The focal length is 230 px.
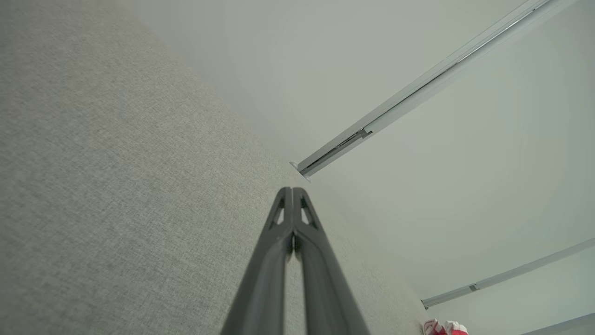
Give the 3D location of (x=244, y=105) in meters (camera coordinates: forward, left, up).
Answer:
(0.710, 0.165, 0.227)

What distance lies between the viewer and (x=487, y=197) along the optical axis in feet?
2.760

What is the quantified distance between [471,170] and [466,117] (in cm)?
20.6

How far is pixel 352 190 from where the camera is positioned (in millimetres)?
866

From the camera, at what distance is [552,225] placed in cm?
89.4

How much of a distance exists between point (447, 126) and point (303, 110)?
455mm

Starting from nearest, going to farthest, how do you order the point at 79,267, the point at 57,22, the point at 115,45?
the point at 79,267
the point at 57,22
the point at 115,45

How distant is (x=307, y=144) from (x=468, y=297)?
48.48 inches

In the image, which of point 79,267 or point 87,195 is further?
point 87,195

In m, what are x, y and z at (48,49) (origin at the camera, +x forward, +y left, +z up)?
(0.177, 0.208, 0.108)

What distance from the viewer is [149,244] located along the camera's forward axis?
6.15 inches

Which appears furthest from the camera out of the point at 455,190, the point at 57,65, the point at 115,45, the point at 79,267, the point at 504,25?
the point at 455,190

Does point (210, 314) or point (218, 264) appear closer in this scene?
point (210, 314)

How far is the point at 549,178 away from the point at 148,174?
119.1 centimetres

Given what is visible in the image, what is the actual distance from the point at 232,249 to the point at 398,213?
33.40 inches

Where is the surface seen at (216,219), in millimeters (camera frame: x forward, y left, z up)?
(211, 75, -38)

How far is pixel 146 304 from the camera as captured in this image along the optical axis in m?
0.137

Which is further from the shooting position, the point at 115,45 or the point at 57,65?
the point at 115,45

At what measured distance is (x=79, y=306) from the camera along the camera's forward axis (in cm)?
11.4

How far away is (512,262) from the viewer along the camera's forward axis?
102.3cm

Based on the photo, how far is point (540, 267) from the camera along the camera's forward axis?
1.023 metres

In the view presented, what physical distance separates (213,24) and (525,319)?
1.740 metres

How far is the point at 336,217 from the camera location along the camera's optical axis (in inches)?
18.39
